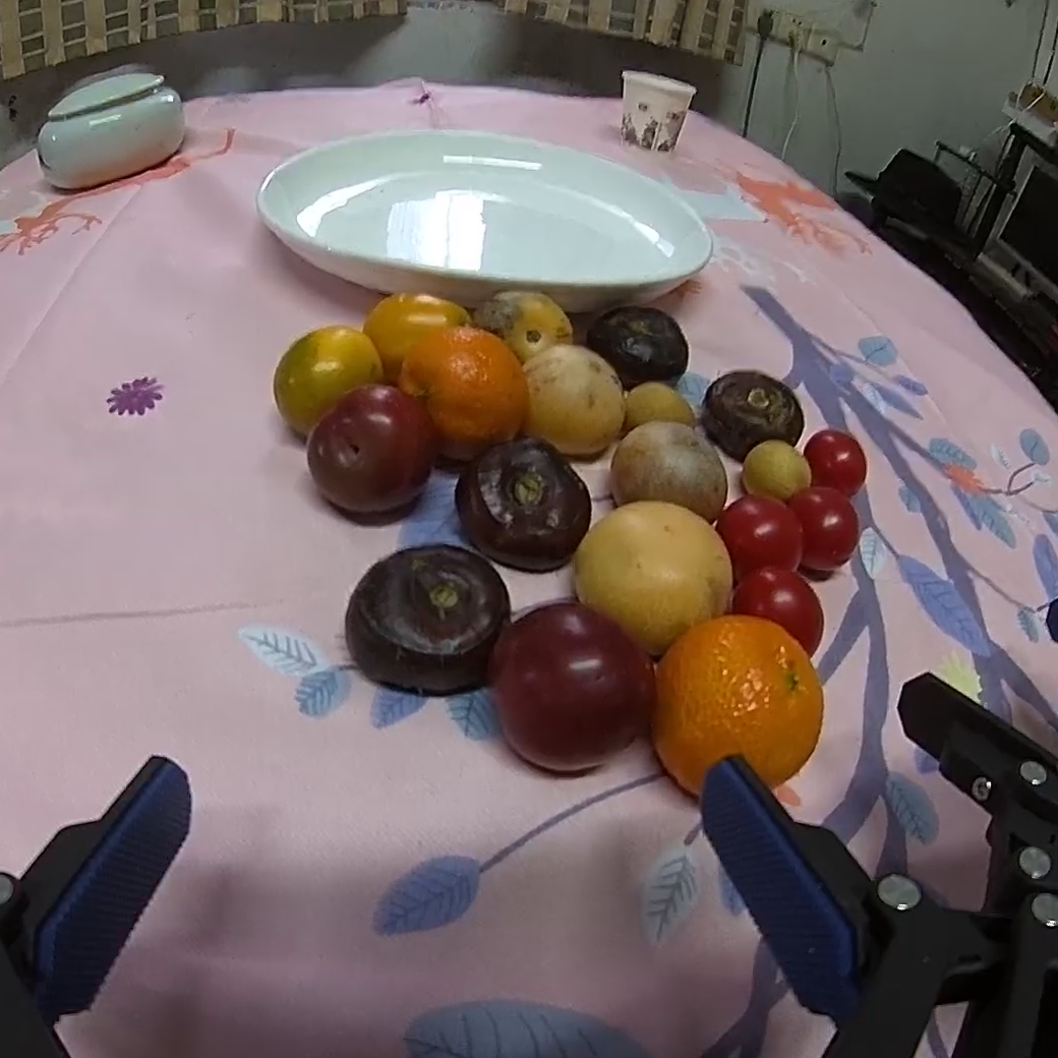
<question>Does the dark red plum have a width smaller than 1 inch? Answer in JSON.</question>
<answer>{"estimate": false}</answer>
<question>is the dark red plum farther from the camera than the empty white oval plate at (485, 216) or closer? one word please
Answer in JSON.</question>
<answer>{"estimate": "closer"}</answer>
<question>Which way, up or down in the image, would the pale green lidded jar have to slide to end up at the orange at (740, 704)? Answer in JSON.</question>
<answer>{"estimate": "down"}</answer>
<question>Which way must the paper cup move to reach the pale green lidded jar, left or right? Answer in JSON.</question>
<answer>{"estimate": "left"}</answer>
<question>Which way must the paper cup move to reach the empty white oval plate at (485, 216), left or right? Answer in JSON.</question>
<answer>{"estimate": "left"}</answer>
